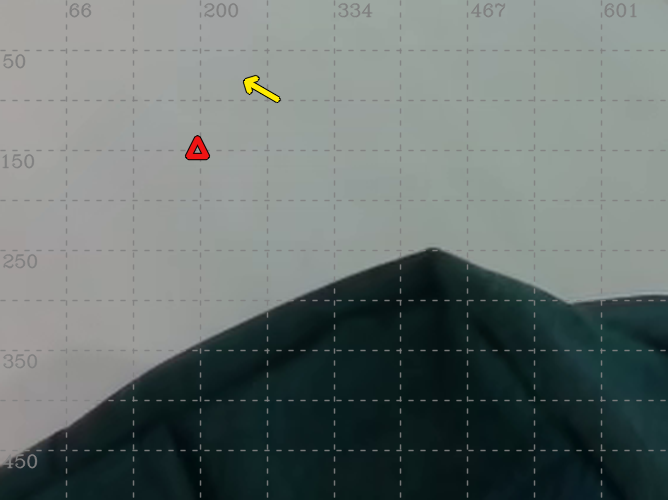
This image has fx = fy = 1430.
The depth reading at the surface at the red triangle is fifty centimetres.
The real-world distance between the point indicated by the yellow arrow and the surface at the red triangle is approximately five centimetres.
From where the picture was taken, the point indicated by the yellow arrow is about fifty-four centimetres away.
